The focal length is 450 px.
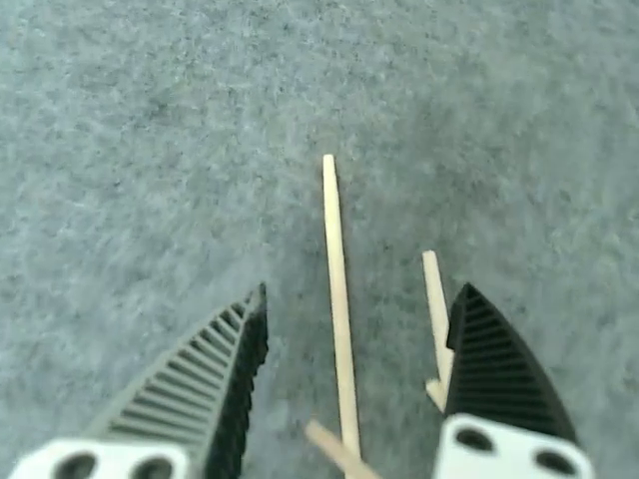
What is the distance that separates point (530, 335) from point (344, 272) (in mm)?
74

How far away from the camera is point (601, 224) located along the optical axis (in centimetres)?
18.3

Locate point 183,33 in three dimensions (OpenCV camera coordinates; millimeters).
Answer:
(-57, -88, 190)

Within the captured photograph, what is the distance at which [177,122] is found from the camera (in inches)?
7.16

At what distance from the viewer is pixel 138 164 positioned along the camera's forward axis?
0.582 feet

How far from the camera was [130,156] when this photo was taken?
178mm

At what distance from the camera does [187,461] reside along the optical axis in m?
0.072

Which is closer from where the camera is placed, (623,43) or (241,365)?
(241,365)

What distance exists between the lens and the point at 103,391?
158 mm

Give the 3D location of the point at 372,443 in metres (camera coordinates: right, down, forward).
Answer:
(0.019, 0.070, 0.159)

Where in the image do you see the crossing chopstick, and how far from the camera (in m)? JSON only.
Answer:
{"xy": [334, 452], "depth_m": 0.161}

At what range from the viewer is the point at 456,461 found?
2.79 inches

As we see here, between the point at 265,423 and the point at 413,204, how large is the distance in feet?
0.327

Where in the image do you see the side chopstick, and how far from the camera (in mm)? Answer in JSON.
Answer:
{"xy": [434, 300], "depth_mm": 172}

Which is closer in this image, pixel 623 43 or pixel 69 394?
pixel 69 394

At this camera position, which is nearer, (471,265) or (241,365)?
(241,365)

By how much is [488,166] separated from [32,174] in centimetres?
18.1

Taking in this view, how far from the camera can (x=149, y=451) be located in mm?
73

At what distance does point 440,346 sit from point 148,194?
4.96 inches
